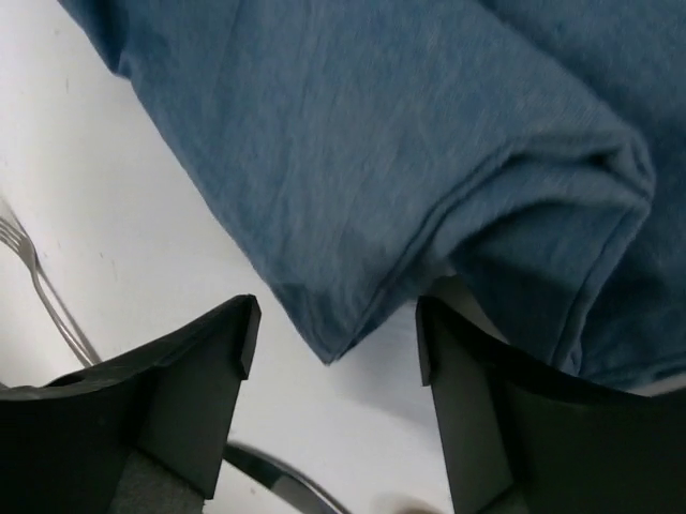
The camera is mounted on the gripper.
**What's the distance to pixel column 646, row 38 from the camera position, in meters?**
0.095

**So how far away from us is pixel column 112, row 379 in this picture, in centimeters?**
7.7

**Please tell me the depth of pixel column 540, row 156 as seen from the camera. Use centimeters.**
10.5

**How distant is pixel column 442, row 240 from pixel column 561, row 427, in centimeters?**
7.2

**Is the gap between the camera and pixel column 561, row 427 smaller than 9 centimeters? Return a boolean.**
true

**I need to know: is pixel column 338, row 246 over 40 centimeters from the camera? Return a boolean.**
false

